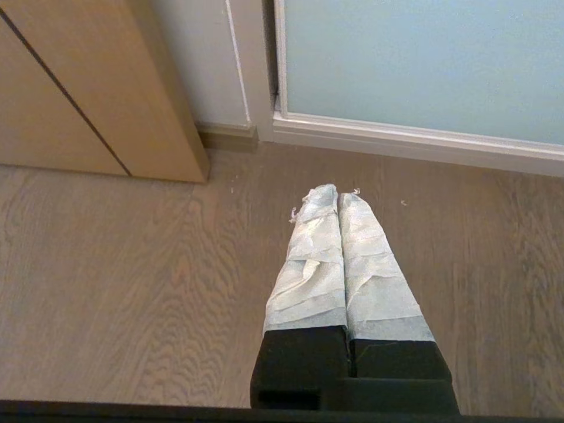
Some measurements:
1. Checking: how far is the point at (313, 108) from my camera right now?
78.8 cm
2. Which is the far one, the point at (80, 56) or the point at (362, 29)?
The point at (362, 29)
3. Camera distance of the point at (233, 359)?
69.2 cm
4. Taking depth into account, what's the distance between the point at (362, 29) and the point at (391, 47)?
5.9 cm
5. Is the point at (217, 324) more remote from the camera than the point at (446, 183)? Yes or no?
No
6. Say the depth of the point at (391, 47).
61.0 cm
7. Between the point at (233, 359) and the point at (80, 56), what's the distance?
53.5 cm
